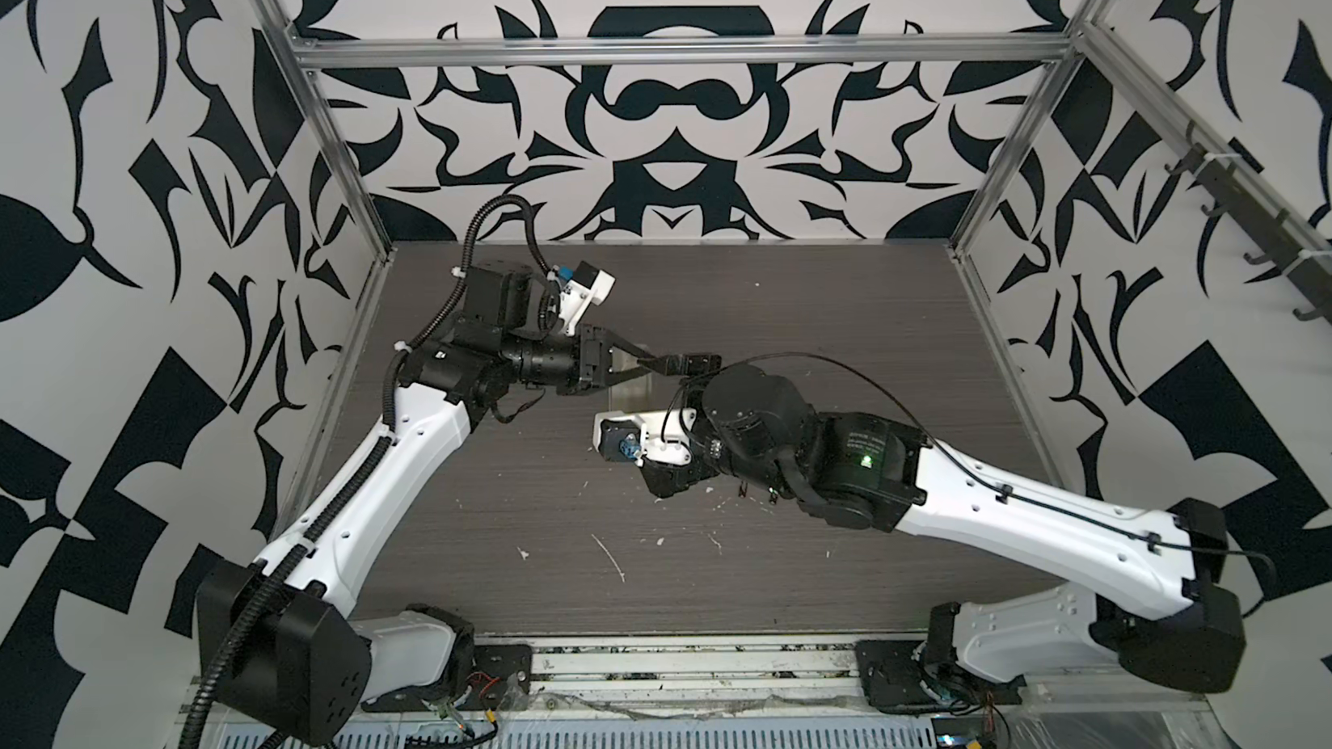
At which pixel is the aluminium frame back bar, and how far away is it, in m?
(669, 52), 0.957 m
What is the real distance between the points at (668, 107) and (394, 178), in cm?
52.9
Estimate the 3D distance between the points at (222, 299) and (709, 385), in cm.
71.0
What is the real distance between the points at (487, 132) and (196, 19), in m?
0.427
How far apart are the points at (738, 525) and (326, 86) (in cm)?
95.3
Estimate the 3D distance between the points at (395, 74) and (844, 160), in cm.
79.5
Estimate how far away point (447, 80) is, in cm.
100.4
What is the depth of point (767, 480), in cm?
50.2
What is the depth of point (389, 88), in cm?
101.6
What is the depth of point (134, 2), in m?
0.704
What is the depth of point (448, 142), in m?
1.098
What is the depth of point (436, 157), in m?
1.127
